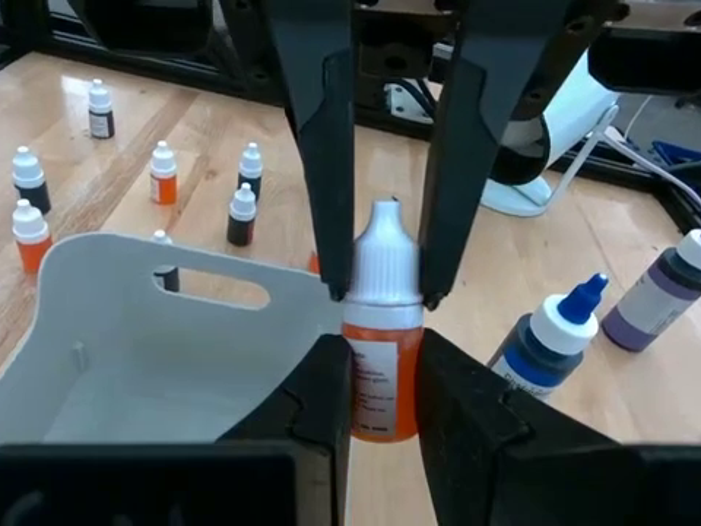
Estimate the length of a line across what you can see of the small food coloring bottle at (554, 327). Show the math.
Real span ≈ 2.6 cm
Endpoints: (535, 313), (582, 349)
Span in the image = √((582 - 535)² + (349 - 313)²) = 59 px
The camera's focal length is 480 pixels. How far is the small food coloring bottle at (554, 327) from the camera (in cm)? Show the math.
Depth = focal length × real span / span in the image = 480 × 2.6 / 59 = 21.2 cm
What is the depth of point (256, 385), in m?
0.26
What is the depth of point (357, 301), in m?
0.09
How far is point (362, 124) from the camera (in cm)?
51.8
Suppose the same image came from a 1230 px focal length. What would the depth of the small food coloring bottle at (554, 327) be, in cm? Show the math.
Depth = focal length × real span / span in the image = 1230 × 2.6 / 59 = 54.2 cm
